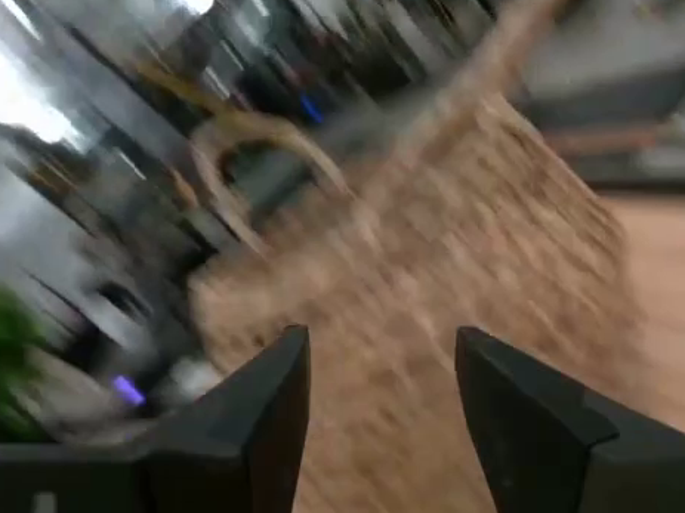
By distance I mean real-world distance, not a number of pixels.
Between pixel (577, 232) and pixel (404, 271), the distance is 107mm.
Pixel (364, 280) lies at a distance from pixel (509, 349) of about 158mm.
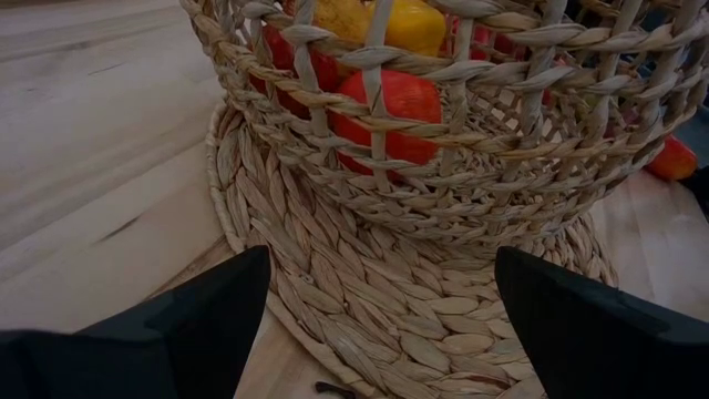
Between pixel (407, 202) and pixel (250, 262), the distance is 106mm.
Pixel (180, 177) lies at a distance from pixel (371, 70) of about 142mm.
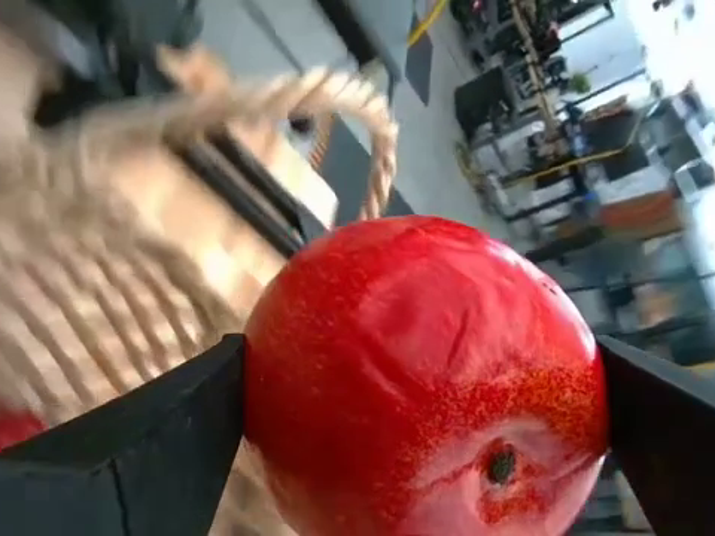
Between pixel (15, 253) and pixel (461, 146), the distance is 3707mm.
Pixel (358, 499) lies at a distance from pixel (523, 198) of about 3962mm.
